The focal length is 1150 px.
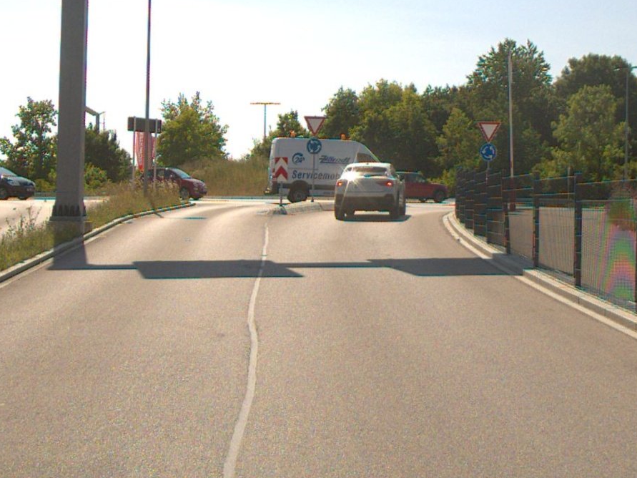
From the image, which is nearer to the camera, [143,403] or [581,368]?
[143,403]

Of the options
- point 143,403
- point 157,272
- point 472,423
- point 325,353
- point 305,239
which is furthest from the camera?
point 305,239

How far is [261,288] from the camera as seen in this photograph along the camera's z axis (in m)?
14.8

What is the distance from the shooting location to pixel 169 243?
75.1ft

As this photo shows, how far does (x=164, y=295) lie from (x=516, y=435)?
311 inches

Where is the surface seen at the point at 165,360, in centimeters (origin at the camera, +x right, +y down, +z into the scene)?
(-125, 94, 949)

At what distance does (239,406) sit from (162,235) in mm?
17748

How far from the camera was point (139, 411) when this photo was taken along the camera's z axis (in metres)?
7.47

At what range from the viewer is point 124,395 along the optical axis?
8.08 m

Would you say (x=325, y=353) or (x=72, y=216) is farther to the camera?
(x=72, y=216)

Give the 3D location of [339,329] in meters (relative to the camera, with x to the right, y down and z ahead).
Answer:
(0.20, 0.83, 11.26)

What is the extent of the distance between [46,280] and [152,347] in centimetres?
615

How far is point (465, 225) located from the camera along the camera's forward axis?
89.5 feet

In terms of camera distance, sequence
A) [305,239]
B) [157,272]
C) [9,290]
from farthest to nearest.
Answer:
[305,239], [157,272], [9,290]

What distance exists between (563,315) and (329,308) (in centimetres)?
253

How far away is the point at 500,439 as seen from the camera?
670cm

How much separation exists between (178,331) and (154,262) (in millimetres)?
7897

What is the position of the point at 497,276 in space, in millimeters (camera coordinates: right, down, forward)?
(2474, 490, 16101)

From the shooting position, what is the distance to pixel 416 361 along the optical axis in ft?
30.8

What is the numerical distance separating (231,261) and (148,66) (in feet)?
78.0

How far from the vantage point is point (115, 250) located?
21.3m

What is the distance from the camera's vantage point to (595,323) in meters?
11.6

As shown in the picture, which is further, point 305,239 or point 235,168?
point 235,168
